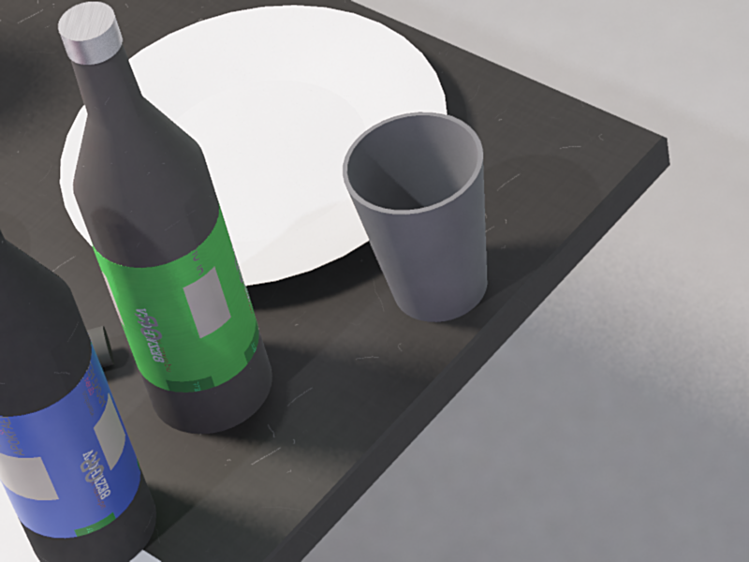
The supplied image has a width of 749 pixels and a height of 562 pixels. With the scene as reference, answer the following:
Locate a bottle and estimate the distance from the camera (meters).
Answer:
[161, 241], 1.357 meters

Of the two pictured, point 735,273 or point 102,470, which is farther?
point 735,273

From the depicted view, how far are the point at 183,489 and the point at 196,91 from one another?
0.336 m

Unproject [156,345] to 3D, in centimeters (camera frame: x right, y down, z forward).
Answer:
(-12.6, 3.7, 142.2)

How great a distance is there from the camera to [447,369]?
1483 millimetres

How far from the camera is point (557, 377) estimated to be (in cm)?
258.6

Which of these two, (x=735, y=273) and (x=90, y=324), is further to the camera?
(x=735, y=273)

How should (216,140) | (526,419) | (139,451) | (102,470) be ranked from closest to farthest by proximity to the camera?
(102,470) → (139,451) → (216,140) → (526,419)

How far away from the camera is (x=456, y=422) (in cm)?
256.8

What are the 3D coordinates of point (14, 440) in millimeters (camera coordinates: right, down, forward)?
(-194, 86, 1328)

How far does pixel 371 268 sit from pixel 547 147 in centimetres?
14.5

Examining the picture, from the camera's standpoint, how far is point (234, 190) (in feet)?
5.278

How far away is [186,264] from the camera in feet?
4.515

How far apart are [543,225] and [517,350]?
1.079 metres

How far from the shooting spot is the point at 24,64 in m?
1.735

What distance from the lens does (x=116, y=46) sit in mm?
1289

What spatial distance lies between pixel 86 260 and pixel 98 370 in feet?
0.854

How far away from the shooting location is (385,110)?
1.628 metres
